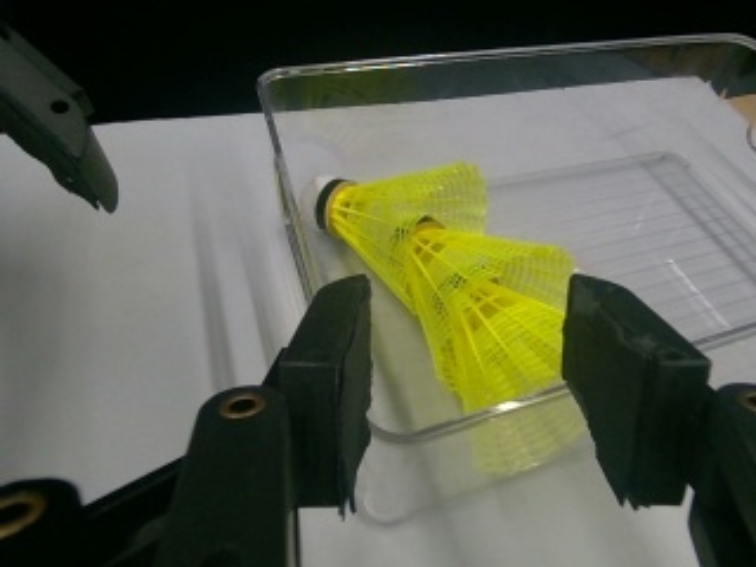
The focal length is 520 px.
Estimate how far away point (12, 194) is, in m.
0.242
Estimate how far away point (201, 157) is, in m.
0.275
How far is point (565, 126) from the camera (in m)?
0.334
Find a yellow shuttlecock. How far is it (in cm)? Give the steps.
Location: (372, 211)
Edges: (359, 257), (442, 165)
Size in the image = √((442 − 359)² + (257 − 165)²) = 124 px
True size ≈ 5.1 cm
Distance from the camera = focal length × true size ÷ size in the image = 520 × 5.1 ÷ 124 = 21.4 cm
